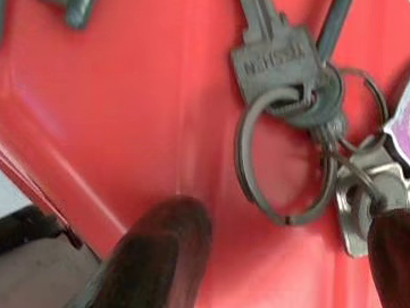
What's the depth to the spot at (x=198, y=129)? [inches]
~4.5 inches
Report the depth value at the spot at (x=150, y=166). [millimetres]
~110 millimetres
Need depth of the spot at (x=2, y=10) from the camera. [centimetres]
~10.0 centimetres
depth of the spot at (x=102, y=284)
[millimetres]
~66 millimetres
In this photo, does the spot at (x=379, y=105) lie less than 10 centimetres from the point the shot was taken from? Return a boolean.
False
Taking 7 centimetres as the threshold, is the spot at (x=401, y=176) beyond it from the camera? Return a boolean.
True
